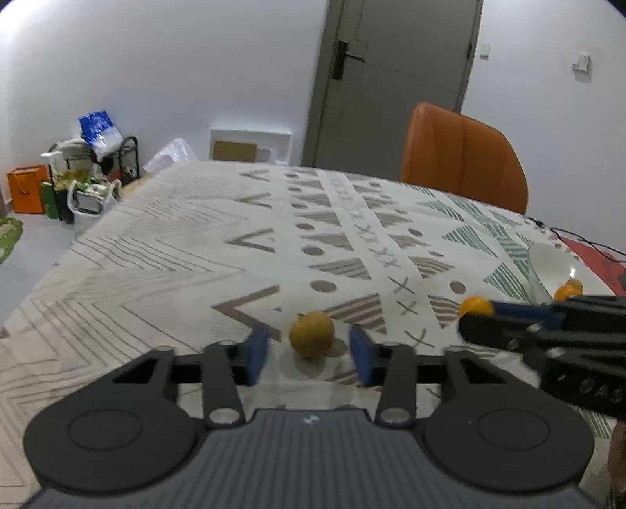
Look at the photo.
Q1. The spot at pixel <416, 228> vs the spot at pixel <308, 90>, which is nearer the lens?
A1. The spot at pixel <416, 228>.

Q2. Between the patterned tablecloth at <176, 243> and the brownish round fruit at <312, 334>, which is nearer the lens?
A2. The brownish round fruit.

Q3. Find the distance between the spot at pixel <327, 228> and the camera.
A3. 28.3 cm.

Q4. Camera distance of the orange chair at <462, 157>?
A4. 69.4 cm.

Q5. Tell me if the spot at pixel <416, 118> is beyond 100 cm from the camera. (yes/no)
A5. No.

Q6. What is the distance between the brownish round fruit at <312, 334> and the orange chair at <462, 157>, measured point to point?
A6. 75.8 cm.

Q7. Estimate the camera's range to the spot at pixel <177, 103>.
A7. 131.7 cm.

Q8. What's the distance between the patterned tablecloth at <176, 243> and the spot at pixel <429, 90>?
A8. 168.0 cm.

